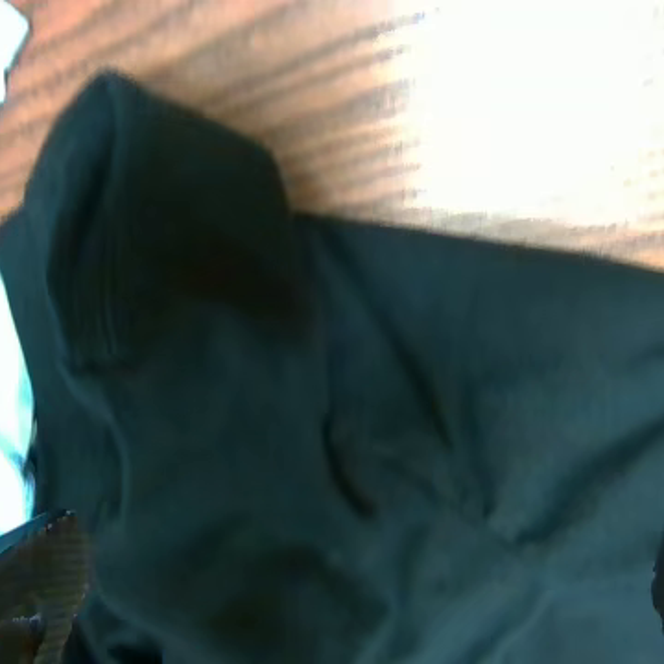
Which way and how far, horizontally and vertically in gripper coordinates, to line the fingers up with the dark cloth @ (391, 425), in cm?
It's 0.7 centimetres to the right and 5.7 centimetres down.
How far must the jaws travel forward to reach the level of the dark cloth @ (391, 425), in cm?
11.5 centimetres in the pointing direction.
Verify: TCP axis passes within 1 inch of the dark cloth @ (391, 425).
no
